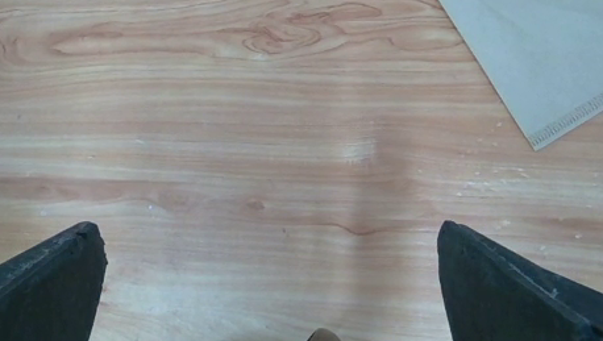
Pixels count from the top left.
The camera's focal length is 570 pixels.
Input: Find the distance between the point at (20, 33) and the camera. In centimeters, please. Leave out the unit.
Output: 35.6
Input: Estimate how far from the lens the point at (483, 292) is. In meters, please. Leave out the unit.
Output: 0.117
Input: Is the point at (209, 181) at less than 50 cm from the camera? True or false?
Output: True
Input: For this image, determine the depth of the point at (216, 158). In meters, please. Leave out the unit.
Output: 0.331
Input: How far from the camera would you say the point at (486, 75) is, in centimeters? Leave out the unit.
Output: 32.1
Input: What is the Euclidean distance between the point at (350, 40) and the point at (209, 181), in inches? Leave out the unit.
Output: 4.6
